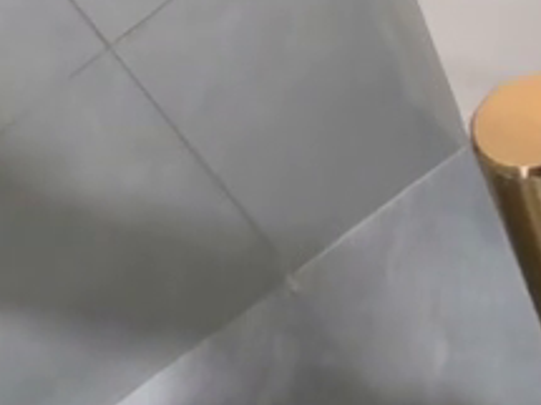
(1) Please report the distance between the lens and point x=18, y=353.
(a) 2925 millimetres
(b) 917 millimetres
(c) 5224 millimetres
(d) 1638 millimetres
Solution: b
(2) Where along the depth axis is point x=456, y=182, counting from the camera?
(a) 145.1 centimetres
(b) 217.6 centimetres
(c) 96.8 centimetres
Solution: c
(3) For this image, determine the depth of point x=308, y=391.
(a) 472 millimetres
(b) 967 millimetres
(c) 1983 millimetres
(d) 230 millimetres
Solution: b
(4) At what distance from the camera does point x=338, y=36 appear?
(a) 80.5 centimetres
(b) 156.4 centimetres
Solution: a
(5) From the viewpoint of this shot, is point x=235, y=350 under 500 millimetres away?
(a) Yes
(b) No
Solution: b
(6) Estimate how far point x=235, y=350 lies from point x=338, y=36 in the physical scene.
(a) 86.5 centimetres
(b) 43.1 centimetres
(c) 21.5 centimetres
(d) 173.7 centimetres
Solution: b
